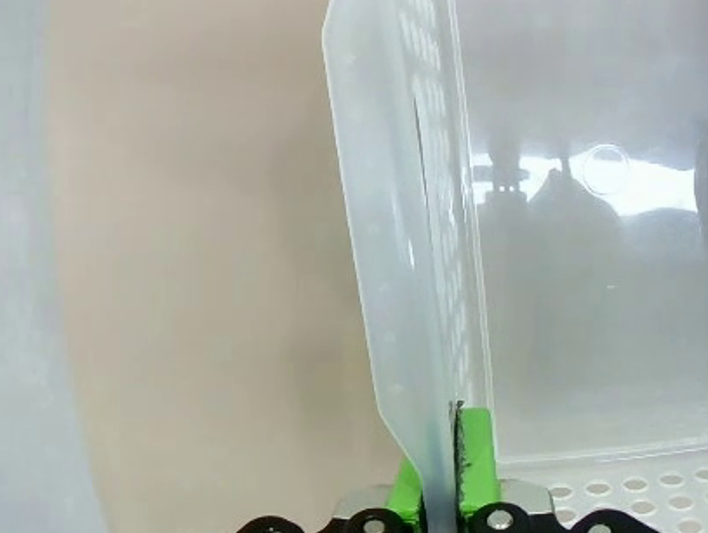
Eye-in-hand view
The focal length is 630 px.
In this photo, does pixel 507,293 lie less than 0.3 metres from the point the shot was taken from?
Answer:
yes
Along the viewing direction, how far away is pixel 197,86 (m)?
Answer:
The camera is 0.205 metres from pixel 197,86.
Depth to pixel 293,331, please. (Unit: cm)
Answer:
21.8 centimetres from the camera.
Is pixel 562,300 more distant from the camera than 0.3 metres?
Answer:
no
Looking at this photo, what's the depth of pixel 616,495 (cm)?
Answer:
The depth is 19.1 centimetres.
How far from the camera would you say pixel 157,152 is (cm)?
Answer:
It's 21.5 centimetres away.
